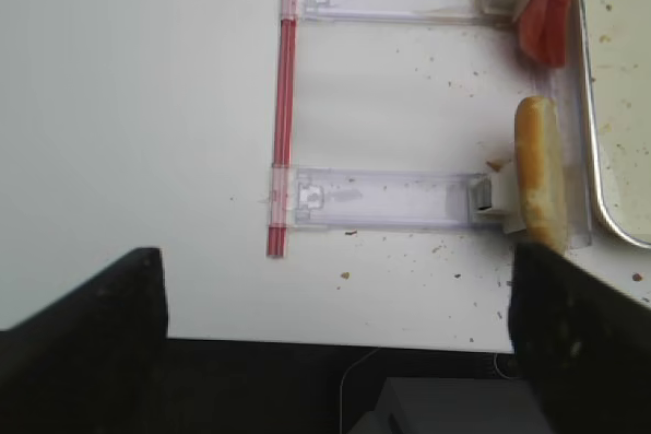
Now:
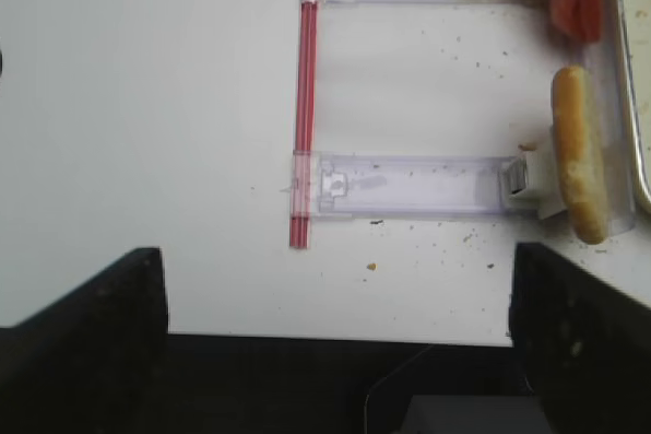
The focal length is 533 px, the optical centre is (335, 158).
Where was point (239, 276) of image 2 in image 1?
[218, 284]
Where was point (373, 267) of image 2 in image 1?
[346, 276]
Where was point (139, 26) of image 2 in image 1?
[122, 38]
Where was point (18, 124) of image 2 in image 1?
[0, 132]
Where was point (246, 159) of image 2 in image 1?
[226, 171]
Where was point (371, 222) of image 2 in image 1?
[346, 233]
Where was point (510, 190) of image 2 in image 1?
[477, 206]
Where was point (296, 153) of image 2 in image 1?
[274, 166]
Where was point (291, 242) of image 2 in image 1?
[268, 251]
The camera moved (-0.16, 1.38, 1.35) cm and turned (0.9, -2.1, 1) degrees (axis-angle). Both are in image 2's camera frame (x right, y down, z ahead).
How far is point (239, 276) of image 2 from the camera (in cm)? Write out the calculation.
Same point in image 1: (218, 284)
Lens distortion: small
Corrected for the turn = (218, 284) rotated by (-0.9, 2.1, -1) degrees = (240, 294)
Disparity in y = 294 − 276 = 18 px
Pixels from centre = 294 − 158 = 136 px
Depth = (focal length × move down − pixels from centre × move ahead) / disparity = (533 × 1.38 − 136 × 1.35) / 18 = (735.54 − 183.6) / 18 = 551.94 / 18 = 30.7 cm
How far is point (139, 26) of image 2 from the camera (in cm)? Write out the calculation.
Same point in image 1: (122, 38)
Lens distortion: small
Corrected for the turn = (122, 38) rotated by (-0.9, 2.1, -1) degrees = (143, 52)
Disparity in y = 52 − 26 = 26 px
Pixels from centre = 52 − 158 = -106 px
Depth = (focal length × move down − pixels from centre × move ahead) / disparity = (533 × 1.38 − (-106) × 1.35) / 26 = (735.54 − (-143.1)) / 26 = 878.64 / 26 = 33.8 cm
